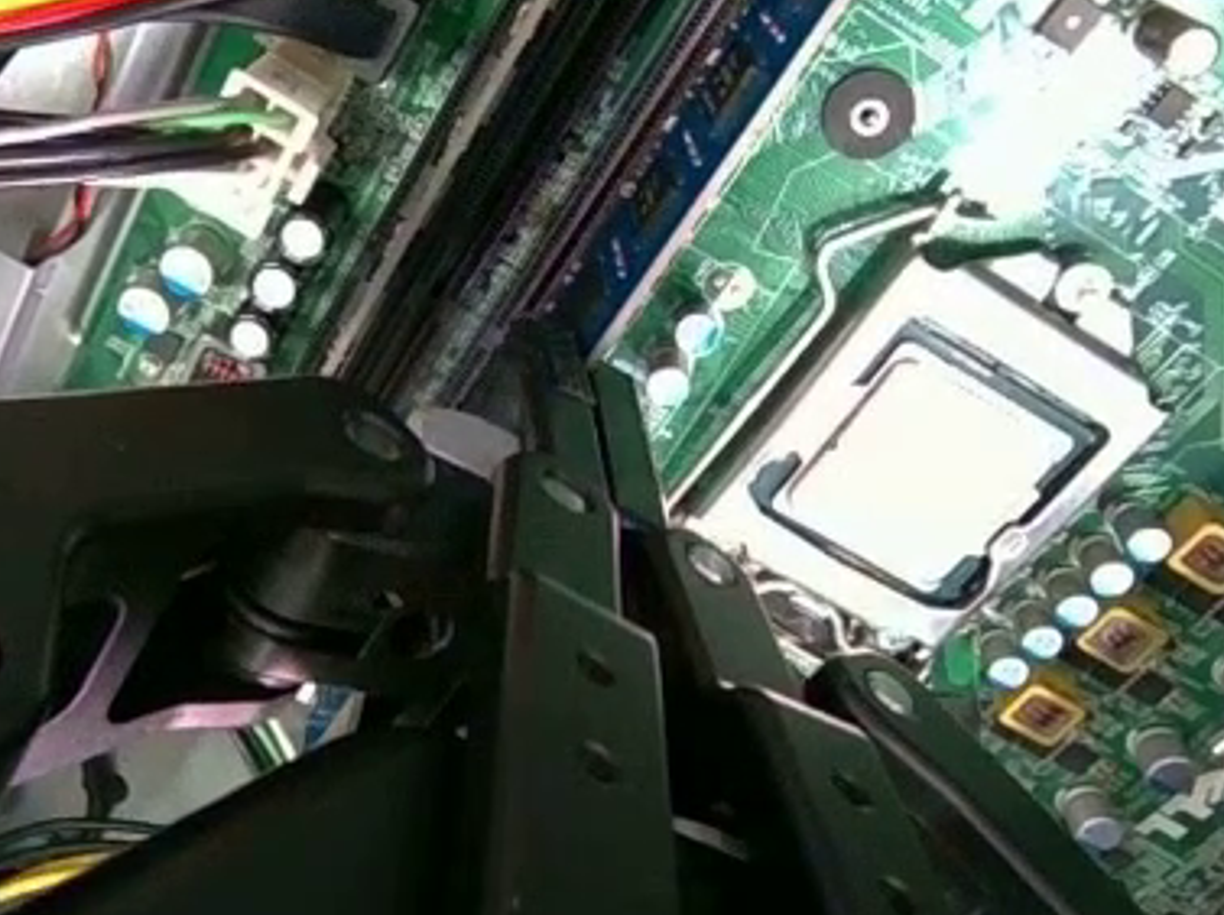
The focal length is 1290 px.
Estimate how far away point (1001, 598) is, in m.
0.20
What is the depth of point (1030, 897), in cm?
10.5
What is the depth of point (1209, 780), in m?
0.22
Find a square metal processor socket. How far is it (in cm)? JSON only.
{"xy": [949, 423], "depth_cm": 18.5}
